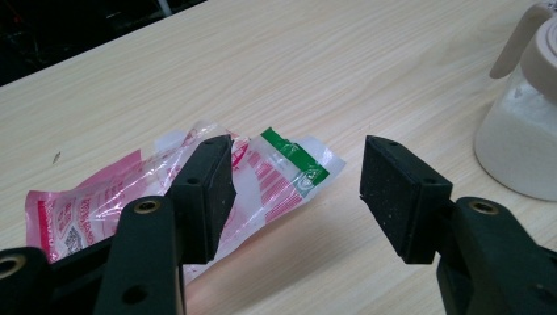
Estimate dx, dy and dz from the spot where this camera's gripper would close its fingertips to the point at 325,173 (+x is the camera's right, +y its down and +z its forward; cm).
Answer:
(1.8, 0.2, 5.8)

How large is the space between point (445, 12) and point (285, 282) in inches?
14.16

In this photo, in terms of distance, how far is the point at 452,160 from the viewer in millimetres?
222

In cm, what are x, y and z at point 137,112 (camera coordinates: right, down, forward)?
(-16.1, -5.2, 32.4)

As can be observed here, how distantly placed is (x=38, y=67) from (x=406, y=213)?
188.7cm

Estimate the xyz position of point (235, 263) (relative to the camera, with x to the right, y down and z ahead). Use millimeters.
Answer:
(-31, 75, 203)

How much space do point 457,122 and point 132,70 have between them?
1.270 ft

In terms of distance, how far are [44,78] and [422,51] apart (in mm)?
505

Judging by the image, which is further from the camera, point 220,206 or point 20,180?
point 20,180

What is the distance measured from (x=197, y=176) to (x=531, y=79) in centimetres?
18.5

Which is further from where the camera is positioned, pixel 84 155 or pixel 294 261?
pixel 84 155

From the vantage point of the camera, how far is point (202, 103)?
0.314m

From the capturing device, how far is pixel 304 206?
8.70 inches

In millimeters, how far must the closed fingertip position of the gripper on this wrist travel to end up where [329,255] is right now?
105

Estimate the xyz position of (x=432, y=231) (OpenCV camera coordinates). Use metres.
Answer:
(0.043, 0.021, 0.080)

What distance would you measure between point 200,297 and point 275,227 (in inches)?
2.73

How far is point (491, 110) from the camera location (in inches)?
7.81

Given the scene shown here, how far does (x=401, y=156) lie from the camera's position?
0.091 m

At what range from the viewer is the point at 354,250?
195mm

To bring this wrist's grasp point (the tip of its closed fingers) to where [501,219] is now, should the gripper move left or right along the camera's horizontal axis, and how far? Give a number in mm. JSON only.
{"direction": "right", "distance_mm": 43}

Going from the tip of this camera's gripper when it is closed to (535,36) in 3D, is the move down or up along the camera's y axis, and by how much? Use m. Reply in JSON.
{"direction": "up", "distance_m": 0.075}

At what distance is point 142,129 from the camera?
30.5cm

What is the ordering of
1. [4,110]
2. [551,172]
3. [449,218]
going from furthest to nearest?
[4,110] > [551,172] > [449,218]

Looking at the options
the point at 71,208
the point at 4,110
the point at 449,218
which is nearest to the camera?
the point at 449,218

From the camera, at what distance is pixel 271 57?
1.131 ft

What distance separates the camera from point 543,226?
184 millimetres

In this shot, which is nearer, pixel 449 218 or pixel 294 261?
pixel 449 218
